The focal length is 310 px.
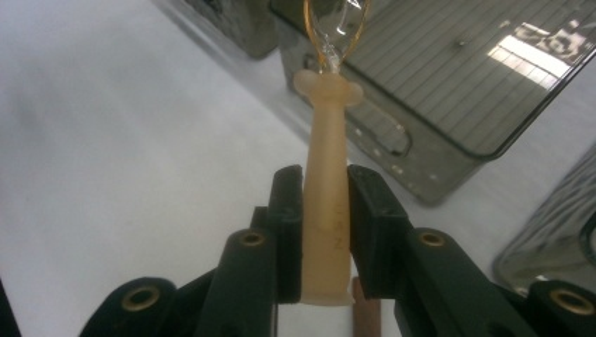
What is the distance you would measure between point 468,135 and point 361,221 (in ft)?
0.58

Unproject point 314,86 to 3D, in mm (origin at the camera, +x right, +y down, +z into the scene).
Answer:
(6, -28, 105)

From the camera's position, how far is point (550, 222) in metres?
0.15

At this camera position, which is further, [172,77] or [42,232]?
[172,77]

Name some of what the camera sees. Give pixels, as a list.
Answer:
- clear spoon [328,174]

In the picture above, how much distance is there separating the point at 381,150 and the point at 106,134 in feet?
0.72

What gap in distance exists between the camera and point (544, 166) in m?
0.21

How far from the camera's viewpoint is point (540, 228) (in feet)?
0.54

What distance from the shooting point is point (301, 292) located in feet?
0.25

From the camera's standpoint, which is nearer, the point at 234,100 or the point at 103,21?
the point at 234,100

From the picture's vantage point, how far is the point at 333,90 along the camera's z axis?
0.316 feet

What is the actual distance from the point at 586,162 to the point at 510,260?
8.9cm

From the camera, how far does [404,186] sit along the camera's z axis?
0.671ft

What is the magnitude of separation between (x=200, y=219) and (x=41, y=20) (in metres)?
0.30

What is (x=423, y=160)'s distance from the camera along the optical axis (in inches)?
6.40

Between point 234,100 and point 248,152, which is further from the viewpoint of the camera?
point 234,100

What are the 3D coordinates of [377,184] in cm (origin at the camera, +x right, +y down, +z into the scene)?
(2.2, 0.4, 8.4)

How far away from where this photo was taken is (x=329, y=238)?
8.4 centimetres
